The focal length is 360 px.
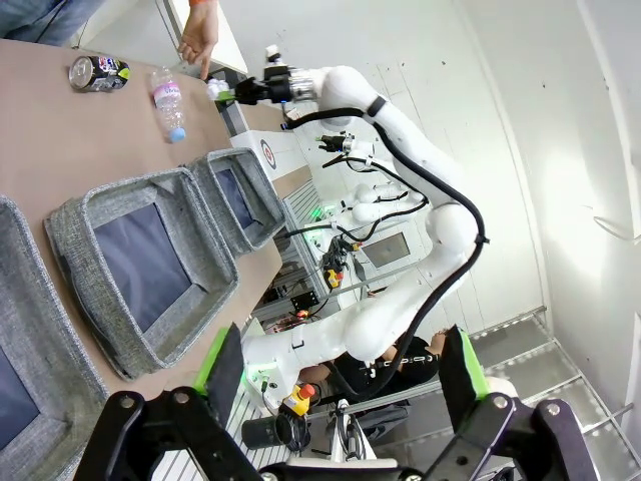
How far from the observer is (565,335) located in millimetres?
3261

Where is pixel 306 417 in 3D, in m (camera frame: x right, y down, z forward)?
(-0.064, 0.601, 1.179)

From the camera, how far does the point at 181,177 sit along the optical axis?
22.29 inches

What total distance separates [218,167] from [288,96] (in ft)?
0.797

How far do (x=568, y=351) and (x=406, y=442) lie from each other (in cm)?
206.6

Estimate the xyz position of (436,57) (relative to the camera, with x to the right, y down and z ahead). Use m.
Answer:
(1.097, -1.857, 3.176)

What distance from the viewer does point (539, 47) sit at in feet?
6.597

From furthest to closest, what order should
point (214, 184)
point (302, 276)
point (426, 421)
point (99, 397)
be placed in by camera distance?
point (426, 421)
point (302, 276)
point (214, 184)
point (99, 397)

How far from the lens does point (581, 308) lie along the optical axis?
276.6cm

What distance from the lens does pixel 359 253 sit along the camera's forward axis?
119.67 inches

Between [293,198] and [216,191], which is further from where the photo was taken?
[293,198]

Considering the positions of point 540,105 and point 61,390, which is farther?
point 540,105

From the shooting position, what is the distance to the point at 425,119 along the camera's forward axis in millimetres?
3358

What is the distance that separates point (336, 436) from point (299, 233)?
114.2 centimetres

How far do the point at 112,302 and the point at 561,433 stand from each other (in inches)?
15.45

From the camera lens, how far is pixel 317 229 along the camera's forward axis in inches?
83.44

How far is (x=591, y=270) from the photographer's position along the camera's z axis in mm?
2413

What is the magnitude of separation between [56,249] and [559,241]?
141.56 inches

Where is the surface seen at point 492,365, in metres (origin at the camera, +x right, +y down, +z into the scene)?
(1.796, 1.291, 3.508)

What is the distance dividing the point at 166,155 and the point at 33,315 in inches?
18.27

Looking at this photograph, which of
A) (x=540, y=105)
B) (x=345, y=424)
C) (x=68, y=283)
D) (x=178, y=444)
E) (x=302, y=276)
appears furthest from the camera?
(x=540, y=105)

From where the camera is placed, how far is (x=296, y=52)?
10.789 feet

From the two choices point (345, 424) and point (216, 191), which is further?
point (345, 424)
